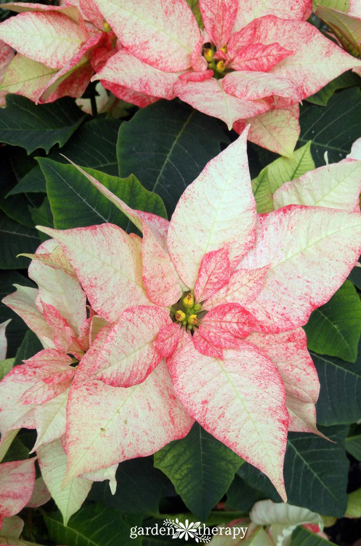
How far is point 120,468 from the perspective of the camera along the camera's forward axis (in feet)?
2.24

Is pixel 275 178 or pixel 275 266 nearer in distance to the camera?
pixel 275 266

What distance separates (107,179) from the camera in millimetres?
528

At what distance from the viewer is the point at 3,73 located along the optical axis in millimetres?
668

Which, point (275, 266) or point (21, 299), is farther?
point (21, 299)

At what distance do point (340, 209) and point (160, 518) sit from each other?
594mm

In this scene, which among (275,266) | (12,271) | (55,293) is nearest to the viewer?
(275,266)

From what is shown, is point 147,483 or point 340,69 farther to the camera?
point 147,483

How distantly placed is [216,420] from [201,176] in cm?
21

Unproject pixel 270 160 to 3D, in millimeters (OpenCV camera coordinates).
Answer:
(119, -149, 653)

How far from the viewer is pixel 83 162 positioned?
65 centimetres

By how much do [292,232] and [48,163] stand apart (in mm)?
260

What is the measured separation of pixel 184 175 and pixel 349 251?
238mm

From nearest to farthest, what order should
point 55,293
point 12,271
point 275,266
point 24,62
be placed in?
point 275,266
point 55,293
point 24,62
point 12,271

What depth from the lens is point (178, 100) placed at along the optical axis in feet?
2.04

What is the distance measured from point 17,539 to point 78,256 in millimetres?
408

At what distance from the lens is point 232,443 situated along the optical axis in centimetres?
41

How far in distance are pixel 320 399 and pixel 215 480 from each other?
166 mm

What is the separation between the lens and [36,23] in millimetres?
581

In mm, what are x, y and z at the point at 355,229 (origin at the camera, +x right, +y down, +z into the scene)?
(149, -37, 422)

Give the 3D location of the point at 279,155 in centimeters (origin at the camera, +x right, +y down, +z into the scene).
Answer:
(13, -15, 65)

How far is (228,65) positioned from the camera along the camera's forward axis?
58 centimetres

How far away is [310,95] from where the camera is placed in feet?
1.82
